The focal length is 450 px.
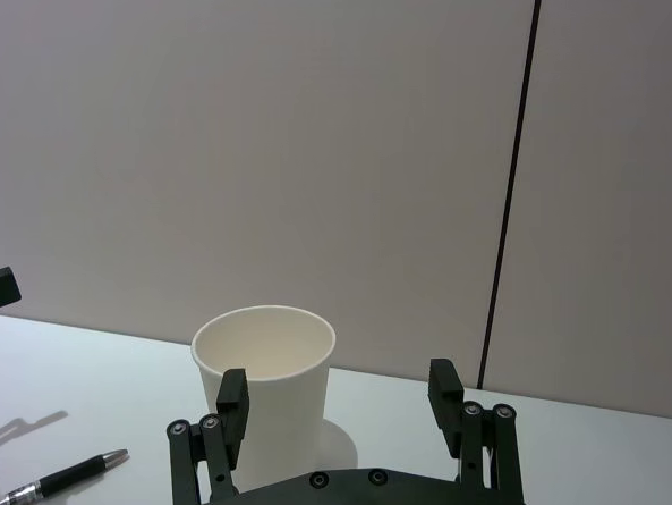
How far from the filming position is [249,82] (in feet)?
1.209

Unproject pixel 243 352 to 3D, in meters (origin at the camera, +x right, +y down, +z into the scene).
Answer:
(-0.066, 0.071, 0.315)

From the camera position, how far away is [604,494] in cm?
32.0

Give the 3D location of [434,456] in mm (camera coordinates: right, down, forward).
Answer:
(75, 156, 343)

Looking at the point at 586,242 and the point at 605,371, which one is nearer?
the point at 586,242

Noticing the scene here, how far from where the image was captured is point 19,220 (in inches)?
18.60

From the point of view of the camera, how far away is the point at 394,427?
1.210 feet

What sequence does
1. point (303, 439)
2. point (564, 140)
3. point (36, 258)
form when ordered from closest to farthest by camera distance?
point (303, 439) < point (564, 140) < point (36, 258)

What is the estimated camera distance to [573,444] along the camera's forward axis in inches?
14.07

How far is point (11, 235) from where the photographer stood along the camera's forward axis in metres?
0.482

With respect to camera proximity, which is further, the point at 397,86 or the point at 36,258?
the point at 36,258

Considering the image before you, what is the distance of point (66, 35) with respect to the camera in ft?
1.278

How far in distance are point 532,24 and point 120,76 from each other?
341 mm

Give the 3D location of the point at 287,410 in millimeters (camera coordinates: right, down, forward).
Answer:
(-28, 92, 261)

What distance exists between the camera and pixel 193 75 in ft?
1.237

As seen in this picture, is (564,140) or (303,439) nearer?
(303,439)

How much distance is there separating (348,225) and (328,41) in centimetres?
14.9

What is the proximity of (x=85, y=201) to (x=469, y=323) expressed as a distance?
15.46 inches

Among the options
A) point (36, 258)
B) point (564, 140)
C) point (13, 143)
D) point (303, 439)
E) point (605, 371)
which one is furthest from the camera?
point (36, 258)

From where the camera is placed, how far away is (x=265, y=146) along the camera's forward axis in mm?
384

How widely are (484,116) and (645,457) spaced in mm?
291

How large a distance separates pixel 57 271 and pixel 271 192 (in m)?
0.276

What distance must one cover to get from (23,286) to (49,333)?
0.065 meters
